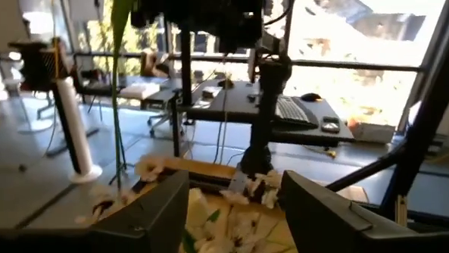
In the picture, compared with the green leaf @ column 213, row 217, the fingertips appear higher.
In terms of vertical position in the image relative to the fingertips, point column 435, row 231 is further down.
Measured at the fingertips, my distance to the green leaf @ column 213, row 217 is 16.3 cm.
